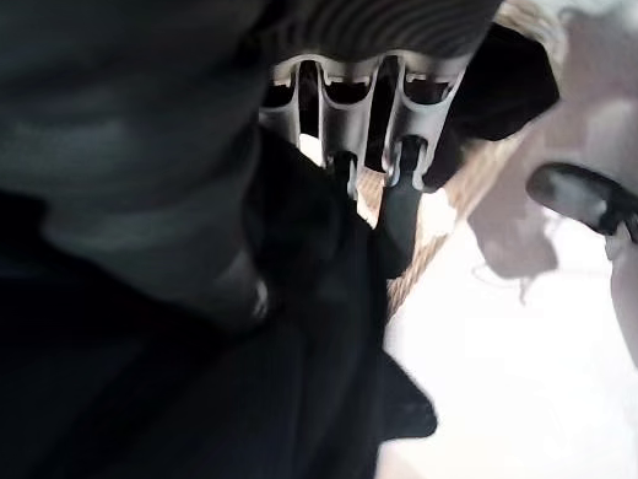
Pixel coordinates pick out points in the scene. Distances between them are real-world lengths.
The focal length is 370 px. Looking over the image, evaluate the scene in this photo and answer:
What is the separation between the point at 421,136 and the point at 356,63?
38mm

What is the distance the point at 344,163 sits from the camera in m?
0.126

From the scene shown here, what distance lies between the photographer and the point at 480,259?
0.704m

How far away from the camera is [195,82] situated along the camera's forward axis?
0.053 m

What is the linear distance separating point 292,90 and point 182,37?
0.209ft

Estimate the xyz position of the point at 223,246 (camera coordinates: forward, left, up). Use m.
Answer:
(0.070, 0.018, -0.001)

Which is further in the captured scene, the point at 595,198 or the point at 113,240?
the point at 595,198

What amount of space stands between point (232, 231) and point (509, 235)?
2.255ft

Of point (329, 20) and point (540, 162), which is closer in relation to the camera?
point (329, 20)

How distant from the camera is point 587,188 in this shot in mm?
556

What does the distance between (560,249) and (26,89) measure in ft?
2.400

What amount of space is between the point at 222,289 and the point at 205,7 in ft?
0.156

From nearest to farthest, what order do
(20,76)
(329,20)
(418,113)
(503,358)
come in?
(20,76) < (329,20) < (418,113) < (503,358)

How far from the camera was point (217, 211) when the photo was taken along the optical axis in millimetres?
65

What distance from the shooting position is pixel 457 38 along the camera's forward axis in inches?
3.14

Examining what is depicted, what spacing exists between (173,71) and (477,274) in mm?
747

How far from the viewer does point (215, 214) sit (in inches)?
2.55

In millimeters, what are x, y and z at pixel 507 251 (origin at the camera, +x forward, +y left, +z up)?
(676, -334, -22)

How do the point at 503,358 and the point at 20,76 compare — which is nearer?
the point at 20,76

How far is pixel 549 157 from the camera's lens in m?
0.592

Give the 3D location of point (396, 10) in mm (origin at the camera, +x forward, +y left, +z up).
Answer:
(71, -14, 41)

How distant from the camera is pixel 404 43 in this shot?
0.261 ft

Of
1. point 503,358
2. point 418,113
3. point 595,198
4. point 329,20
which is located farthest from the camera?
point 503,358
